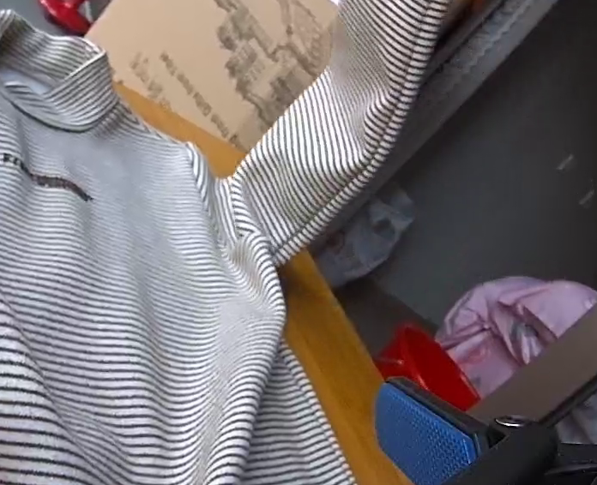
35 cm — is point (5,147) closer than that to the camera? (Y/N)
Y

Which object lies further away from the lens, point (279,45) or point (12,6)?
point (12,6)

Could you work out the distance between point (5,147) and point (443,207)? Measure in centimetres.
209.2 cm

